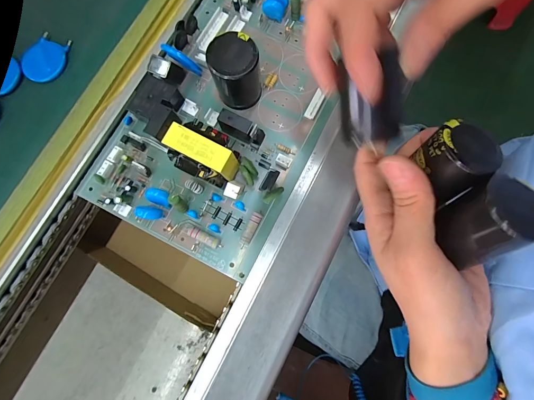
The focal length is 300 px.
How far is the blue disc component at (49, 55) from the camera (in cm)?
23.7
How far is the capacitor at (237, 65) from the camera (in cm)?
21.9
